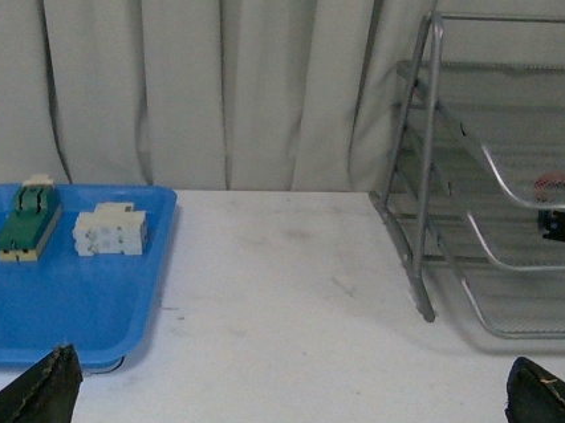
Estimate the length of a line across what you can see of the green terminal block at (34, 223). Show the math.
Physical span: about 5.2 cm
Edge pixels: (11, 213), (52, 231)
Apparent span = sqrt((52 - 11)^2 + (231 - 213)^2) = 45 px
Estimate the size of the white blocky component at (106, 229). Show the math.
Physical span: about 8.0 cm
Edge pixels: (74, 229), (146, 229)
Apparent span = 146 - 74 = 72 px
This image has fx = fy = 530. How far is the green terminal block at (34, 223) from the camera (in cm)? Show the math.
Depth = focal length * physical span / apparent span = 530 * 5.2 / 45 = 61.2 cm
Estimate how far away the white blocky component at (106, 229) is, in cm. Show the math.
Depth = focal length * physical span / apparent span = 530 * 8.0 / 72 = 58.9 cm
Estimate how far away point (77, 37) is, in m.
0.63
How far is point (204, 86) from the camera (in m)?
0.66
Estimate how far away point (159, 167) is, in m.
0.73
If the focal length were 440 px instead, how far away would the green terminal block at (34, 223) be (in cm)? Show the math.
Depth = focal length * physical span / apparent span = 440 * 5.2 / 45 = 50.8 cm
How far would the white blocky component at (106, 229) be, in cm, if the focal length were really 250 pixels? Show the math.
Depth = focal length * physical span / apparent span = 250 * 8.0 / 72 = 27.8 cm
